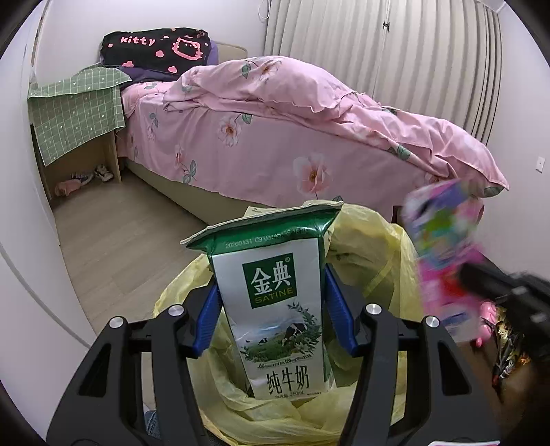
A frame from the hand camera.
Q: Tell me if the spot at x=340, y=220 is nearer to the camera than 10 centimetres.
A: Nope.
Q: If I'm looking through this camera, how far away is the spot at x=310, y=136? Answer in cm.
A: It's roughly 50.0 centimetres from the lens.
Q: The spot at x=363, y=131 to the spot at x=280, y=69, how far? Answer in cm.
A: I'd say 26.5 centimetres.
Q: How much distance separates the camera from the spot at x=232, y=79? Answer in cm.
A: It's roughly 55.0 centimetres from the lens.
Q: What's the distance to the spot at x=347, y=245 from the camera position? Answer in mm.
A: 233 millimetres.
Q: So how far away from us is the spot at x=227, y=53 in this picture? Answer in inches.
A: It's about 64.0 inches away.
